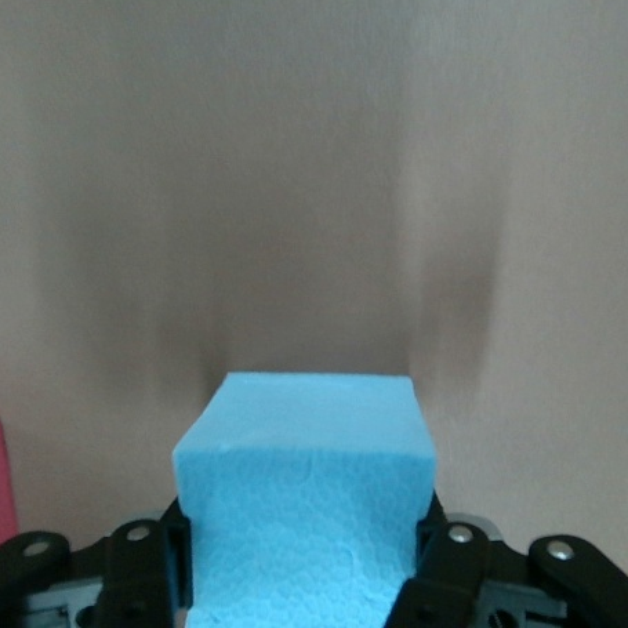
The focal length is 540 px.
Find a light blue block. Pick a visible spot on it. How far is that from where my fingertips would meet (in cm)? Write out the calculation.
Where the fingertips would meet: pixel (313, 504), depth ≈ 16.4 cm
Light blue block: pixel (304, 469), depth ≈ 11.7 cm
Forward = object depth − fingertip depth = 11.7 − 16.4 = -4.7 cm
Right of the fingertips ≈ 0.1 cm
Down from the fingertips ≈ -2.6 cm
Distance = √(forward² + right² + down²) = √((-4.7)² + 0.1² + (-2.6)²) = 5.4 cm
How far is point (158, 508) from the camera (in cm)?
18.4
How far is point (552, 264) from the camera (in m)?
0.168
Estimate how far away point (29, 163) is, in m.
0.163
